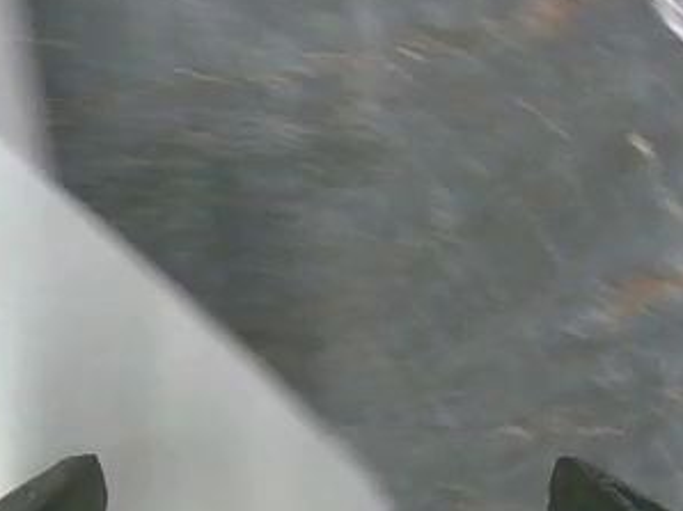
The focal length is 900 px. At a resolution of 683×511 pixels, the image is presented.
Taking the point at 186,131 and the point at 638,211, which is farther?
the point at 638,211

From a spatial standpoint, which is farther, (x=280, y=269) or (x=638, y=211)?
(x=638, y=211)

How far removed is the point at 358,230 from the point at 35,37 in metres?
0.112

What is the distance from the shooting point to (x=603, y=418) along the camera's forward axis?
0.293m

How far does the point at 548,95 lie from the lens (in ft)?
1.013

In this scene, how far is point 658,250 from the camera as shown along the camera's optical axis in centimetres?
30.8

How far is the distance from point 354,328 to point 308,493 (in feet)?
0.173

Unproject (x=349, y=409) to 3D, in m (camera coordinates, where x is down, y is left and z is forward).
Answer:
(0.048, -0.002, 0.274)

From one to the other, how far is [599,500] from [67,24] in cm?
22.0

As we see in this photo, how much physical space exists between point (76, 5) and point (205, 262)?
0.283 ft

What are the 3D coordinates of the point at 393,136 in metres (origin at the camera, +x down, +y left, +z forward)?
(-0.037, -0.016, 0.293)

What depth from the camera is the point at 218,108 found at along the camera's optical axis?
11.09 inches

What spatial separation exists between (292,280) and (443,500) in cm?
8.3

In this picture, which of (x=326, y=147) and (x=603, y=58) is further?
(x=603, y=58)

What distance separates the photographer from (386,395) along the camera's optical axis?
0.277m

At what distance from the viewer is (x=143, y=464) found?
0.256 m

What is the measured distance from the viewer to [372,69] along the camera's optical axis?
296mm

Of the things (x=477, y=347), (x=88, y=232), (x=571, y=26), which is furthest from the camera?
(x=571, y=26)

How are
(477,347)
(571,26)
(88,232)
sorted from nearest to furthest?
1. (88,232)
2. (477,347)
3. (571,26)

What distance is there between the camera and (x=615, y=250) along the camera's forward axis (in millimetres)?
304

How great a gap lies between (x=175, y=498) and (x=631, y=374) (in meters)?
0.155

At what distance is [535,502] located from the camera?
28.2 centimetres

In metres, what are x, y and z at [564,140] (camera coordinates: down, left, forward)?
(-0.038, -0.075, 0.307)
